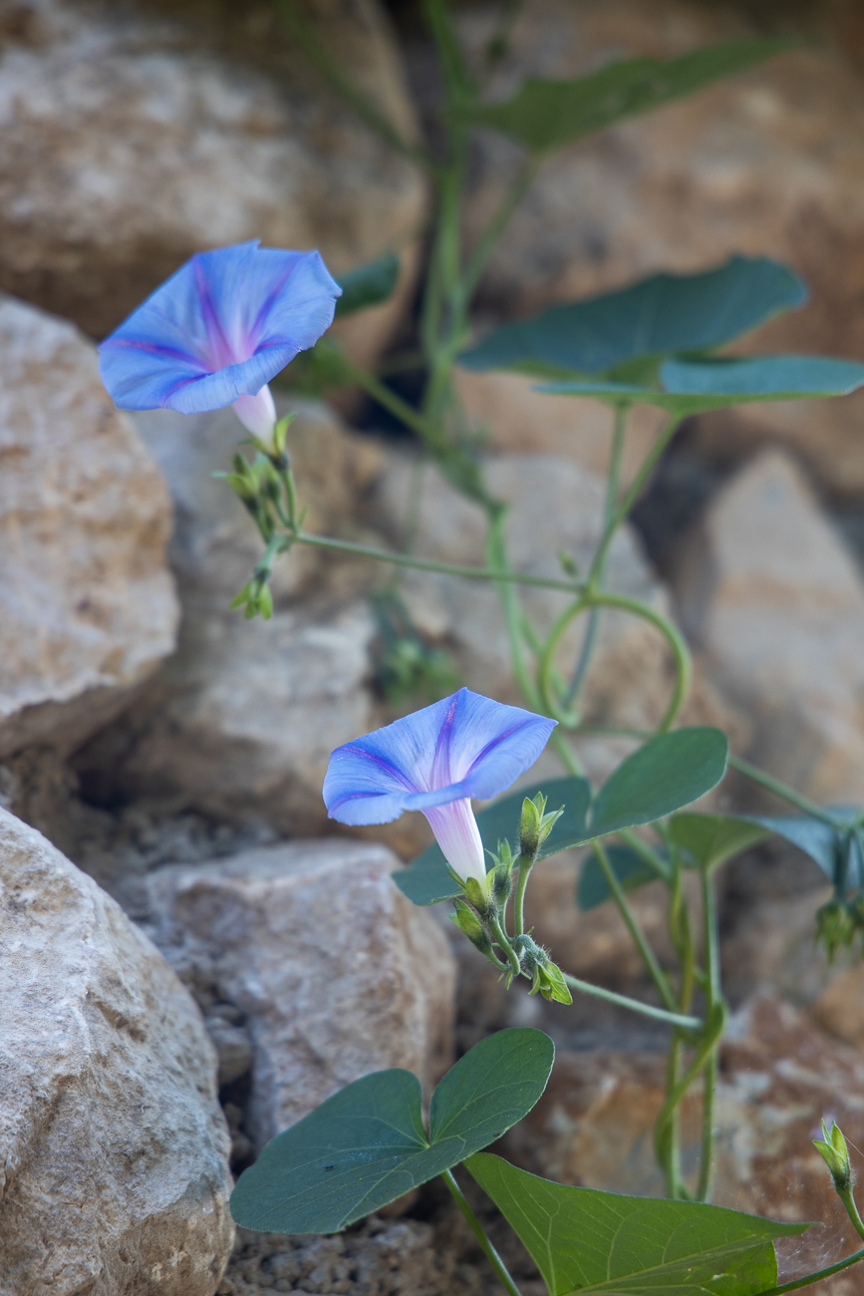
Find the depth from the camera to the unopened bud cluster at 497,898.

Approximately 28.6 cm.

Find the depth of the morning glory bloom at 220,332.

Approximately 33.1 cm.

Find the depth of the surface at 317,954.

Approximately 36.1 cm.

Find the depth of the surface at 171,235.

Approximately 47.5 cm.

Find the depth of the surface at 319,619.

Approximately 45.6 cm.

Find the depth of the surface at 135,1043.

Approximately 31.0 cm.

